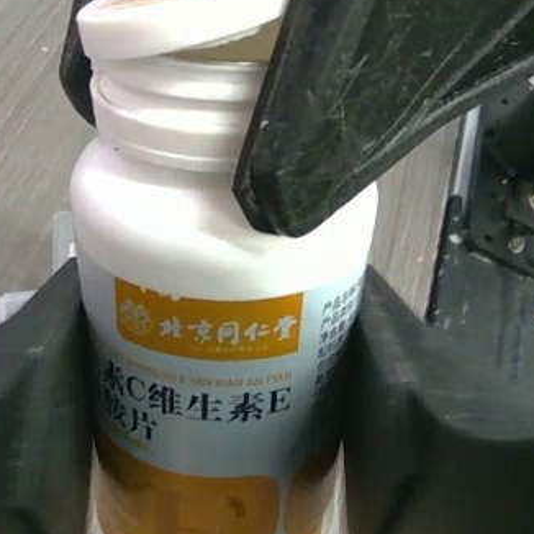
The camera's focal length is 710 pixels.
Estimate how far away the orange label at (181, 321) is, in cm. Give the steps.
Actual size ≈ 2.6 cm
Opposite edges: (117, 316), (300, 331)
Size in pixels = √((300 - 117)² + (331 - 316)²) = 184 px
Depth = focal length × actual size / size in pixels = 710 × 2.6 / 184 = 10.0 cm
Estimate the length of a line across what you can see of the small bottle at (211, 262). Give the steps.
Actual size ≈ 4.3 cm
Opposite edges: (80, 273), (367, 251)
Size in pixels = √((367 - 80)² + (273 - 251)²) = 288 px
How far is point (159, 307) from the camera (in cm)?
9.8
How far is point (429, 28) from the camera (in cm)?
9.1
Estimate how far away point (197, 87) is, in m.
0.088
